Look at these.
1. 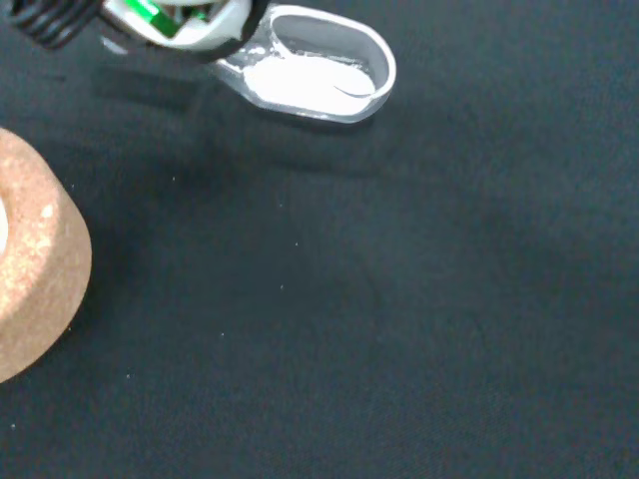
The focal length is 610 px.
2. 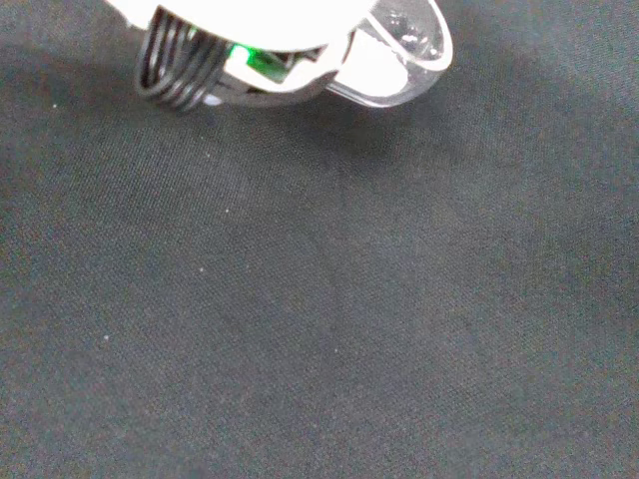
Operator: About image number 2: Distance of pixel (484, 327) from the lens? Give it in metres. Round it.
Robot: 0.14 m.
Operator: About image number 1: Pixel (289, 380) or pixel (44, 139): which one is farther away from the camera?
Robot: That's pixel (44, 139).
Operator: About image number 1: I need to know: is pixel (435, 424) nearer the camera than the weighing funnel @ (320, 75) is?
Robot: Yes
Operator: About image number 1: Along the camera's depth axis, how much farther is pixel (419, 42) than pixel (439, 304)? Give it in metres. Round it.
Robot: Pixel (419, 42) is 0.05 m farther back.
